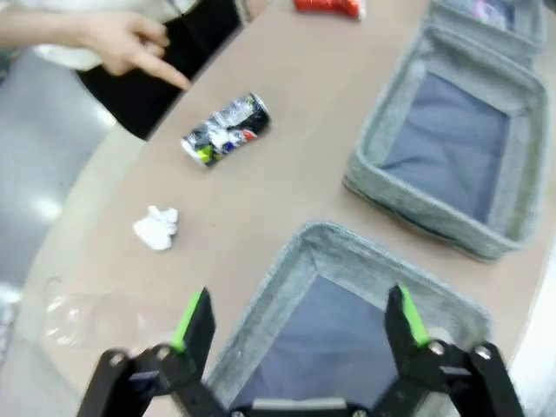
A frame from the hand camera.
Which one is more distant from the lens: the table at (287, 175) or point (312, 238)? table at (287, 175)
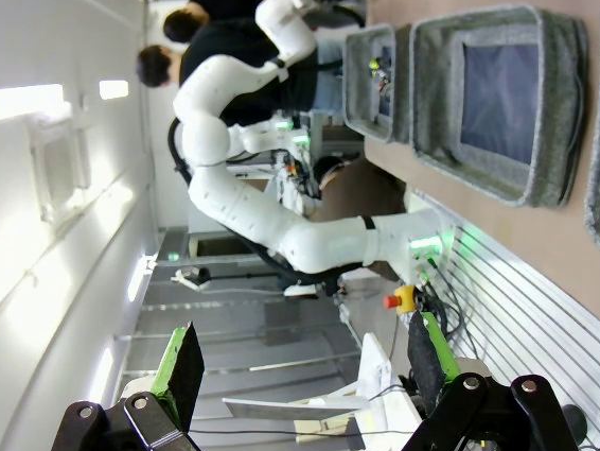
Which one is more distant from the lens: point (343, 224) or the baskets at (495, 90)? point (343, 224)
